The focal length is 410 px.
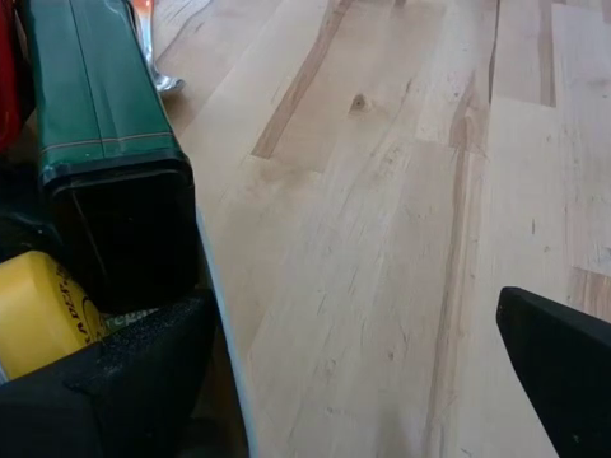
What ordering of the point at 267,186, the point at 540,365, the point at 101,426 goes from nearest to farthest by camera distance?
the point at 101,426, the point at 540,365, the point at 267,186

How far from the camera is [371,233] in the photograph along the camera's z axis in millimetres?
205

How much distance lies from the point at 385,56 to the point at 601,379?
0.275m

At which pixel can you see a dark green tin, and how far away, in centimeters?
(101,115), 8.3 centimeters

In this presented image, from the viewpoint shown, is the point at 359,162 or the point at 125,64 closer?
the point at 125,64

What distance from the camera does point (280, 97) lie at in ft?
0.869

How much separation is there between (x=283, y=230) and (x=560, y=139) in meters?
0.186

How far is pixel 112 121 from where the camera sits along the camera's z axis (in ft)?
0.269

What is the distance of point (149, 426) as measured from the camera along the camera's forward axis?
76 millimetres

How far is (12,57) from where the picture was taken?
0.093 metres

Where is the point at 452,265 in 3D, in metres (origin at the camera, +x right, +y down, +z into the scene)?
(0.071, 0.017, 0.196)

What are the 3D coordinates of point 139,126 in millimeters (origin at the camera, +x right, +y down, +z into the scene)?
(-32, -20, 82)

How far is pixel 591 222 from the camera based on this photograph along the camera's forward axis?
0.213 m

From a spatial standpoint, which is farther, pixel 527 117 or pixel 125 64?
pixel 527 117

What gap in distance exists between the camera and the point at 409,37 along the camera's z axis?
31.5 cm

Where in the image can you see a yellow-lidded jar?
(24, 299)

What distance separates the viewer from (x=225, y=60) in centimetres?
28.7

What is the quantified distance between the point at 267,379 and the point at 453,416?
74mm

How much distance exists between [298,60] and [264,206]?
0.444ft
